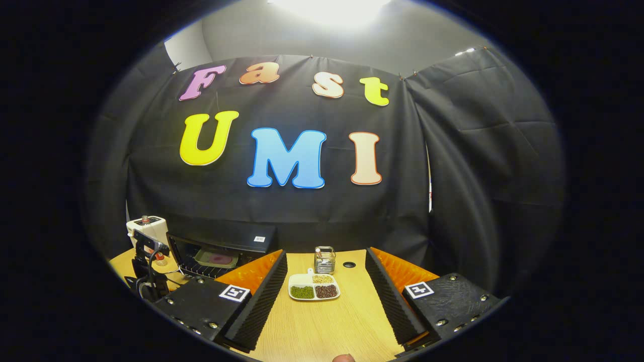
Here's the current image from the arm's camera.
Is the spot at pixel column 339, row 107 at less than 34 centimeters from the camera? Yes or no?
no
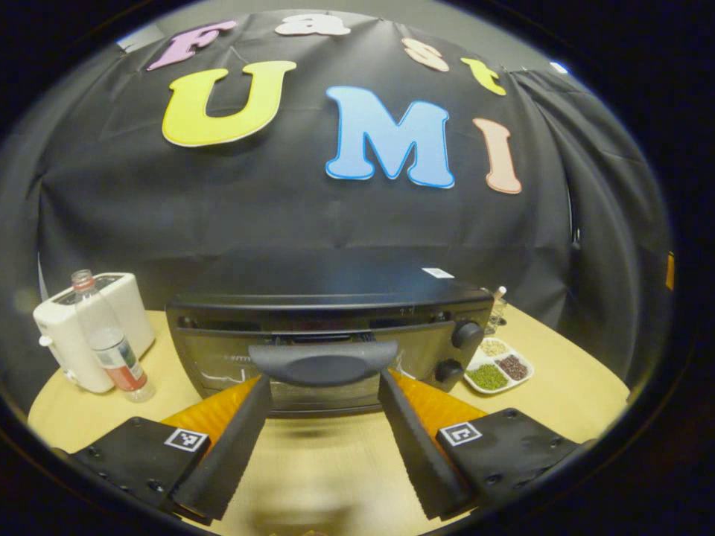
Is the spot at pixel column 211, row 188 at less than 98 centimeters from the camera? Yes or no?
yes
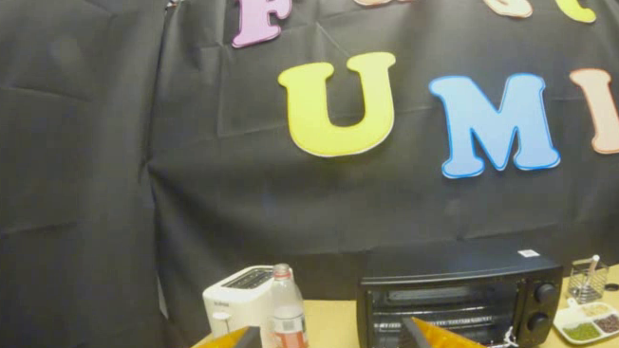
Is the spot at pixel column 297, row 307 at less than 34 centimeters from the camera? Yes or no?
no
